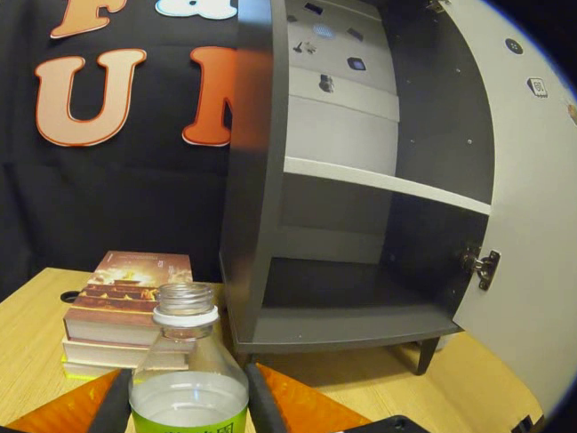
Q: please estimate depth for the spot at pixel (x=319, y=220)
Measure in m. Tell me briefly.
A: The spot at pixel (x=319, y=220) sits 0.579m from the camera.
Q: Estimate the distance from the camera to the grey cabinet at (x=332, y=186). Measure in m. Answer in a sentence.
A: Measured from the camera, the grey cabinet at (x=332, y=186) is 0.574m away.
Q: What is the distance between the camera and the spot at pixel (x=156, y=226)? Measure in m. Answer in a sentence.
A: The camera's distance to the spot at pixel (x=156, y=226) comes out to 0.650m.
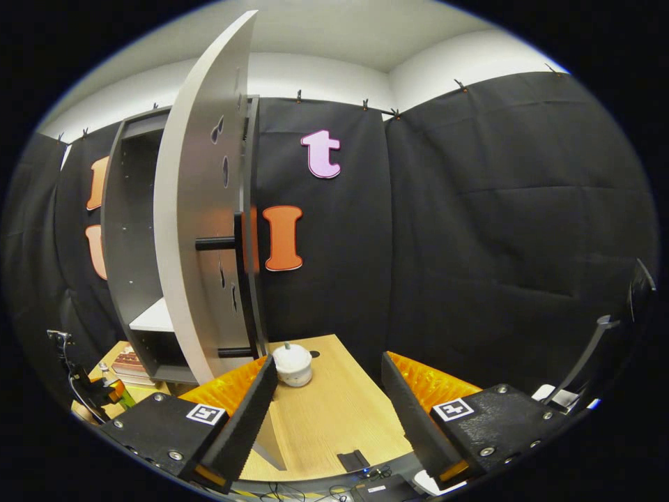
Q: please estimate depth for the spot at pixel (x=289, y=102)
Measure in m. Tell me briefly.
A: The spot at pixel (x=289, y=102) sits 0.435m from the camera.
Q: Estimate the distance from the camera to the spot at pixel (x=503, y=201). Measure in m. Answer in a sentence.
A: Measured from the camera, the spot at pixel (x=503, y=201) is 0.289m away.
Q: What is the distance between the camera and the small white lidded pot at (x=293, y=363)? Measure in m. Answer in a sentence.
A: The camera's distance to the small white lidded pot at (x=293, y=363) comes out to 0.276m.
